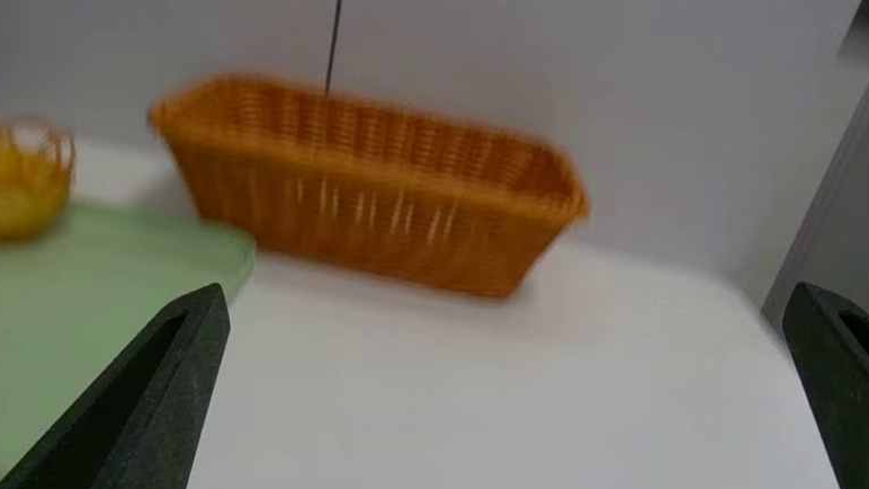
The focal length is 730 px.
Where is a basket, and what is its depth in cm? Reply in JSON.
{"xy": [376, 188], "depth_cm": 44.9}
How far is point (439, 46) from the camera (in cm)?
59.0
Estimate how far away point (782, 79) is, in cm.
59.9
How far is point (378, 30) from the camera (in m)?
0.585
